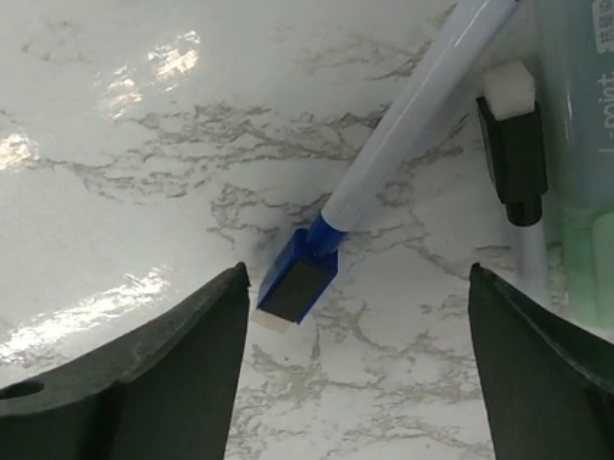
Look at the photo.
From the camera, how far is the surface at (265, 285)? Round it. That's 6 inches.
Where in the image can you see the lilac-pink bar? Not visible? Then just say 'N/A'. N/A
whats closer to the camera the surface at (32, 391) or the black-and-white pen
Not visible? Then just say 'N/A'. Pretty sure it's the surface at (32, 391).
